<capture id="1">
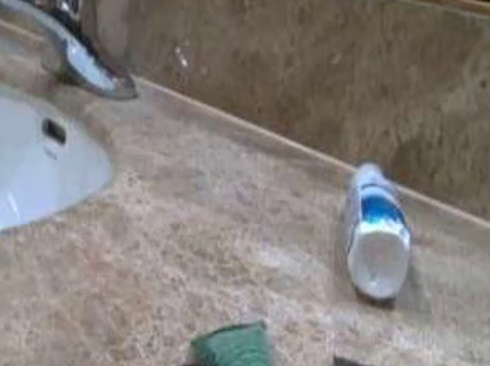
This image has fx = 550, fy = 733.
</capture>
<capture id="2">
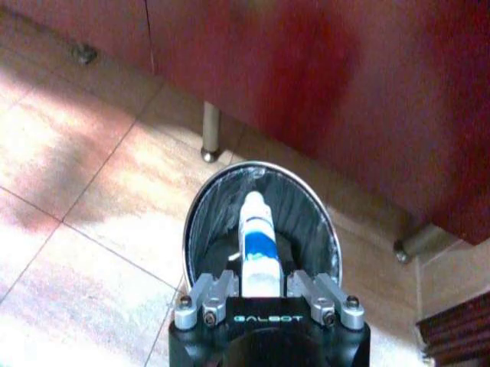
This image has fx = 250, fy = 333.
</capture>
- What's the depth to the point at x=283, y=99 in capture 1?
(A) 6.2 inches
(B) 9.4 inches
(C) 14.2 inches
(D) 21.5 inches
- D
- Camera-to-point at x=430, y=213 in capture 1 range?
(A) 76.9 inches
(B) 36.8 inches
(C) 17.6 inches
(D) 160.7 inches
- C
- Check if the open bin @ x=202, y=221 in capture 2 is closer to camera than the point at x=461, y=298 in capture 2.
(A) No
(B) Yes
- B
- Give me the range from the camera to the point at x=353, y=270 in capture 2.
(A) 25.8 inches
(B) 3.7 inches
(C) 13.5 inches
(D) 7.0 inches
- A
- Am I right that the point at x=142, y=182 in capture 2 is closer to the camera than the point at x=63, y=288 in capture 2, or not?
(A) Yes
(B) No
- B
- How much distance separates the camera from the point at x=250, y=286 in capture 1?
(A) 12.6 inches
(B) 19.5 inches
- A
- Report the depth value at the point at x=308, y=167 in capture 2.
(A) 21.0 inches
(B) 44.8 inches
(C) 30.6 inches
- C
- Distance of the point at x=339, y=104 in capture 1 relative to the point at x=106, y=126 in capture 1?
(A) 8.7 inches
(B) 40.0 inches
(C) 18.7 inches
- A
